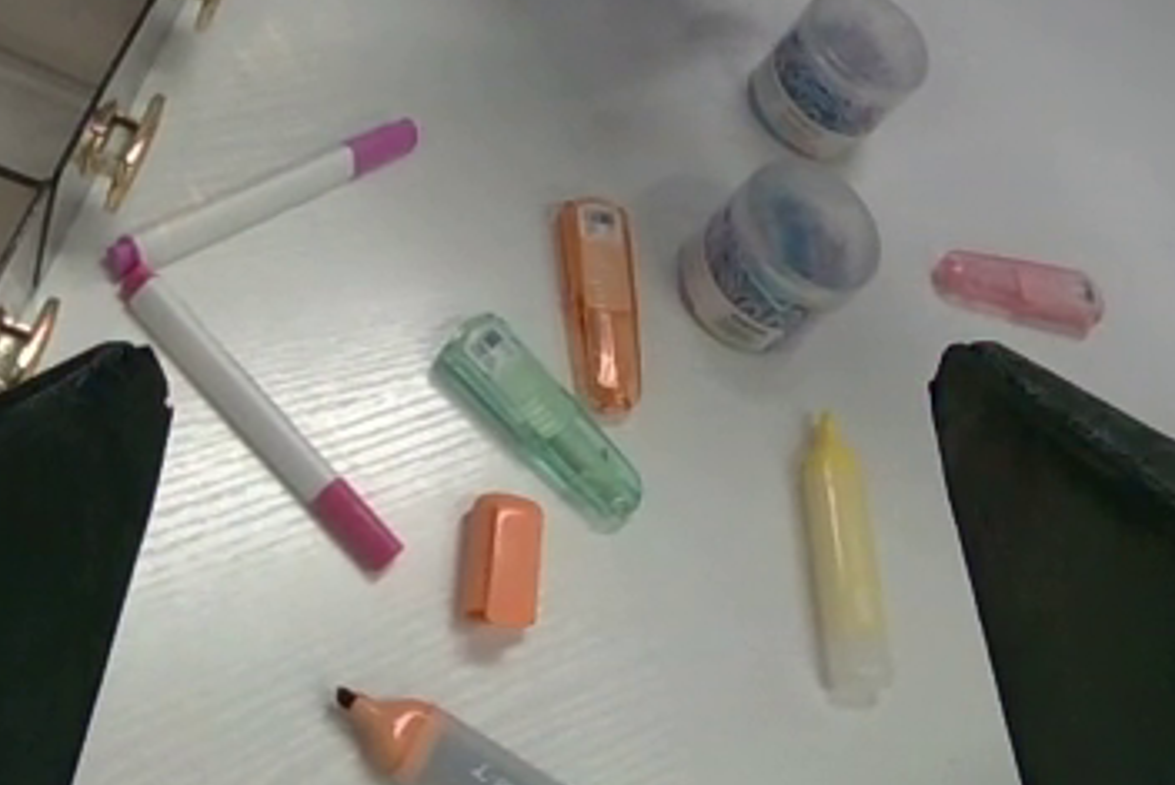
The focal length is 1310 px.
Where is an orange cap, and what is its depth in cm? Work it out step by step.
Pixel: (502, 539)
Edges: (497, 625), (506, 495)
Size in the image = √((506 - 497)² + (625 - 495)²) = 130 px
Physical size ≈ 4.0 cm
Depth = focal length × physical size / size in the image = 1310 × 4.0 / 130 = 40.3 cm
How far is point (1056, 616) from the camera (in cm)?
11.3
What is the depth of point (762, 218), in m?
0.48
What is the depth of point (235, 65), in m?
0.47
